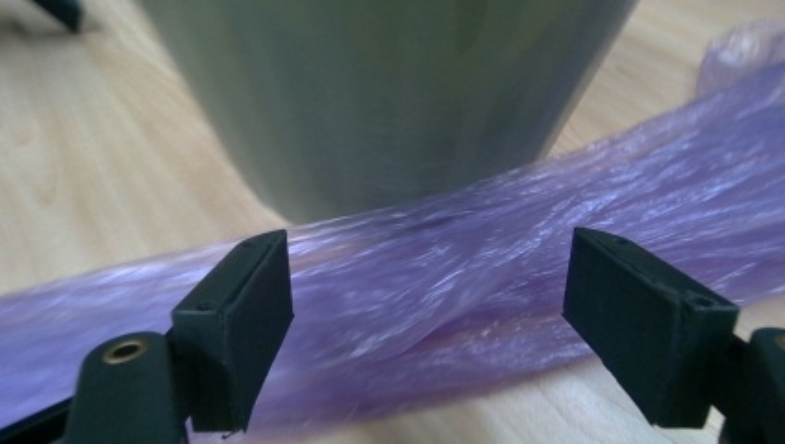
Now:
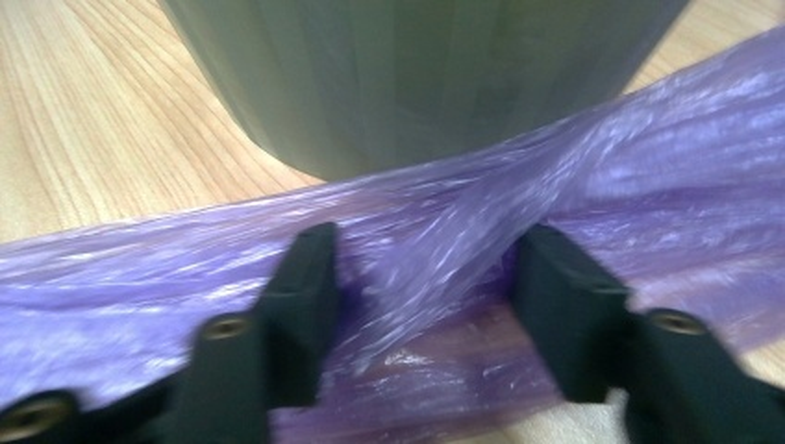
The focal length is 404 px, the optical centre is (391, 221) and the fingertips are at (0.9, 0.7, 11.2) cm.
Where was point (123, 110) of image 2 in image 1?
[158, 176]
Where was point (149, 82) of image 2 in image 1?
[178, 153]
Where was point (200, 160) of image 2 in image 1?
[219, 216]
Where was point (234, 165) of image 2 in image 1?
[245, 220]
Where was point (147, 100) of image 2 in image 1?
[176, 168]
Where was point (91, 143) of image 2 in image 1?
[134, 203]
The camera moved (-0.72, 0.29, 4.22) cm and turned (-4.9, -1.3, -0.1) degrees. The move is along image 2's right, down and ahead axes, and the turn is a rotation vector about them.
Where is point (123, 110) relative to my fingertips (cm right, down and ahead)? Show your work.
Match in image 1: (158, 176)
Lens distortion: small
Corrected for the turn = (158, 176) rotated by (4.9, 1.3, 0.1) degrees = (167, 141)
Shift in x = 167 − 123 = 44 px
Pixels from centre = 167 − 391 = -224 px
Depth = (focal length × move right − pixels from centre × move ahead) / shift = (404 × (-0.72) − (-224) × 4.22) / 44 = (-290.88 − (-945.28)) / 44 = 654.4 / 44 = 14.9 cm
Right of the camera ≈ -10.0 cm
Down from the camera ≈ -4.2 cm
From the fingertips = (right, down, depth) − fingertips = (-10.0, -4.2, 14.9) − (0.9, 0.7, 11.2) = (-10.9, -4.9, 3.7) cm
Would closing now pinch that exact spot? no
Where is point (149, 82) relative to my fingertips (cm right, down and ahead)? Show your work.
Match in image 1: (178, 153)
Lens distortion: small
Corrected for the turn = (178, 153) rotated by (4.9, 1.3, 0.1) degrees = (186, 118)
Shift in x = 186 − 149 = 37 px
Pixels from centre = 186 − 391 = -205 px
Depth = (focal length × move right − pixels from centre × move ahead) / shift = (404 × (-0.72) − (-205) × 4.22) / 37 = (-290.88 − (-865.1)) / 37 = 574.22 / 37 = 15.5 cm
Right of the camera = (x − centre x) × depth / focal length = (149 − 391) × 15.5 / 404 = -9.3 cm
Down from the camera = (y − centre y) × depth / focal length = (82 − 221) × 15.5 / 404 = -5.3 cm
From the fingertips = (right, down, depth) − fingertips = (-9.3, -5.3, 15.5) − (0.9, 0.7, 11.2) = (-10.2, -6.0, 4.3) cm
Would closing now pinch that exact spot? no
